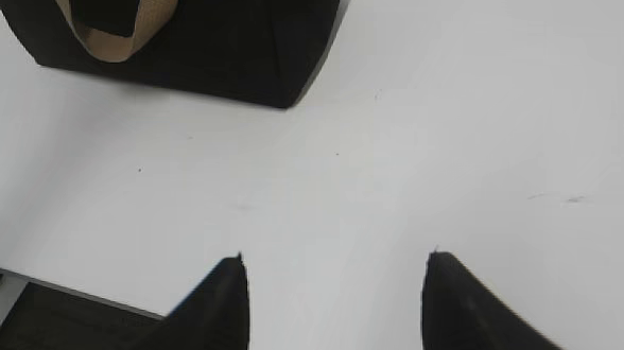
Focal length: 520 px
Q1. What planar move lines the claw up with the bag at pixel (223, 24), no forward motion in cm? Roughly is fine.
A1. 7 cm to the left and 3 cm up

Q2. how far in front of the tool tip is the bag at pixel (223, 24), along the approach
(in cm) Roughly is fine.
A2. 29 cm

